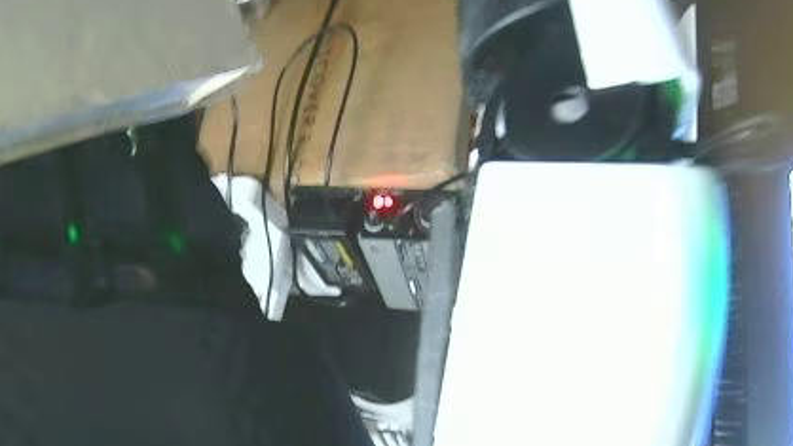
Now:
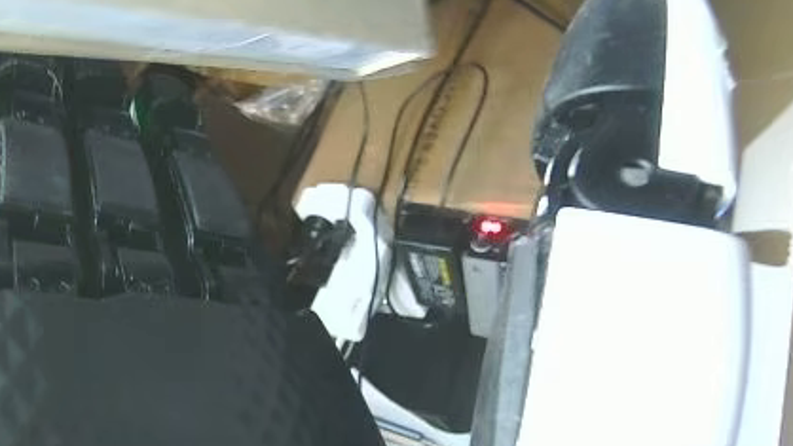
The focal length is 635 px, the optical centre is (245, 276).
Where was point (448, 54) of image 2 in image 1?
[318, 16]
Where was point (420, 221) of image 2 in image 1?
[310, 204]
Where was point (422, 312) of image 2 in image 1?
[336, 290]
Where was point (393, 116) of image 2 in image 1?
[271, 89]
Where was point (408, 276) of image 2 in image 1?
[311, 262]
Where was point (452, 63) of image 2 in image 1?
[322, 26]
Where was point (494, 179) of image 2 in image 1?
[378, 149]
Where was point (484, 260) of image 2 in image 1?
[380, 239]
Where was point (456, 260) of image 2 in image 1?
[352, 243]
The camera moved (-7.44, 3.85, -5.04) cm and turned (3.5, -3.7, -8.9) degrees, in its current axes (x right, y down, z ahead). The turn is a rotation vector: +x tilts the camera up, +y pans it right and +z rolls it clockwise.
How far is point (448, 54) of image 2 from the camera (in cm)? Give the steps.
In image 1: (318, 16)
Lens distortion: small
Without the rotation = (318, 16) rotated by (-3.5, 3.7, 8.9) degrees = (394, 75)
Shift in x = 394 - 448 = -54 px
Pixels from centre = 394 - 245 = 149 px
Depth = (focal length * move right - pixels from centre * move ahead) / shift = (635 * (-7.44) - 149 * (-5.04)) / (-54) = (-4724.4 - (-750.96)) / (-54) = -3973.44 / (-54) = 73.6 cm
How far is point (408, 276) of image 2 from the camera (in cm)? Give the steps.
In image 1: (311, 262)
Lens distortion: small
Without the rotation = (311, 262) rotated by (-3.5, 3.7, 8.9) degrees = (351, 314)
Shift in x = 351 - 408 = -57 px
Pixels from centre = 351 - 245 = 106 px
Depth = (focal length * move right - pixels from centre * move ahead) / shift = (635 * (-7.44) - 106 * (-5.04)) / (-57) = (-4724.4 - (-534.24)) / (-57) = -4190.16 / (-57) = 73.5 cm
